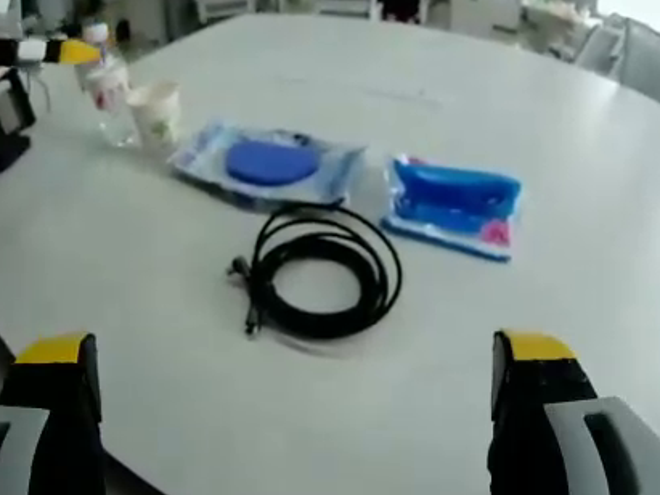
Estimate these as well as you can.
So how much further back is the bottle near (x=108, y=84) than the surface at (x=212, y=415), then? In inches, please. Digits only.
5.8

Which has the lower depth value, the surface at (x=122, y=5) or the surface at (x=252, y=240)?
surface at (x=252, y=240)

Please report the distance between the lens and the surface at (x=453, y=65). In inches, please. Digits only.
25.0

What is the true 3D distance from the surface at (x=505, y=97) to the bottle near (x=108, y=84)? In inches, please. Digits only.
26.1

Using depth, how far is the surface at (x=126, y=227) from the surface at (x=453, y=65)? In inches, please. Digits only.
27.5

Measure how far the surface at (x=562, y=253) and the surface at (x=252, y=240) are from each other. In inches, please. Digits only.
12.1

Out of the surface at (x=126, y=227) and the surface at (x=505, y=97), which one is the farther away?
surface at (x=505, y=97)

